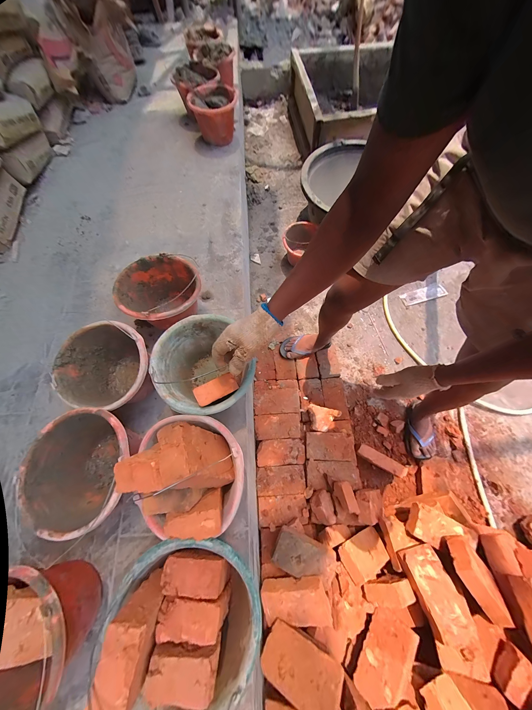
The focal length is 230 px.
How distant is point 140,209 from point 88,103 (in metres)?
0.787

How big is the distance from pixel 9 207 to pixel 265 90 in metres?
1.801

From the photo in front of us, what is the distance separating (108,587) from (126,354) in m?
0.597

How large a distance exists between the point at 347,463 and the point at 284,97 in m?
2.376

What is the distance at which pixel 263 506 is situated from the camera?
2.891 ft

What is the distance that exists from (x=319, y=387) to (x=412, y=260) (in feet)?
2.311

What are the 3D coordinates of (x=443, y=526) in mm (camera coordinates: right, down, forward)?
(576, 554, 736)

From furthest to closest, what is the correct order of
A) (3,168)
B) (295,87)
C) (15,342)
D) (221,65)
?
(295,87) > (221,65) > (3,168) > (15,342)

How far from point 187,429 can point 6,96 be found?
1.555 m

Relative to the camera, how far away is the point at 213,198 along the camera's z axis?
1.031 m

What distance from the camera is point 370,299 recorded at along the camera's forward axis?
0.644 m

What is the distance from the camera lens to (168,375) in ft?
2.007

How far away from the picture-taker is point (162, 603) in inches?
15.21

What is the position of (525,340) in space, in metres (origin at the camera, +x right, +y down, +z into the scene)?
(0.433, -0.025, 0.379)

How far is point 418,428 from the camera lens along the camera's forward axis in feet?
3.264

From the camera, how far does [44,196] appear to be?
3.591ft

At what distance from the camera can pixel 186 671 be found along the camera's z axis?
1.097ft

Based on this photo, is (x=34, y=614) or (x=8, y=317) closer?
(x=34, y=614)

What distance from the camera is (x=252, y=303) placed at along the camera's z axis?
1321mm

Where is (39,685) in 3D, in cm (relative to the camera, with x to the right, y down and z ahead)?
(-42.7, 62.0, 42.7)

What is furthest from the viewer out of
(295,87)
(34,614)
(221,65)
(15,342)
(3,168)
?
(295,87)

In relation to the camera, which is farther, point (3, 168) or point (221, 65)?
point (221, 65)

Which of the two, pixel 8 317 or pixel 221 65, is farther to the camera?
pixel 221 65
